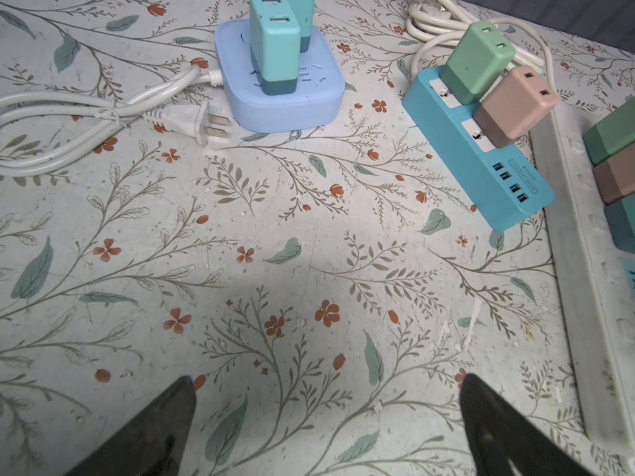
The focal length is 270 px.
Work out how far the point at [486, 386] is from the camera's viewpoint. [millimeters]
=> approximately 82mm
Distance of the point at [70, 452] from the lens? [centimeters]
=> approximately 13.6cm
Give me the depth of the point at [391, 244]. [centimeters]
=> approximately 21.1cm
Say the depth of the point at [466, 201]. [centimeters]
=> approximately 24.3cm
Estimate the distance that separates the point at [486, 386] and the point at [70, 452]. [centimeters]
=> approximately 19.1cm
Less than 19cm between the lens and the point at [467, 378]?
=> yes
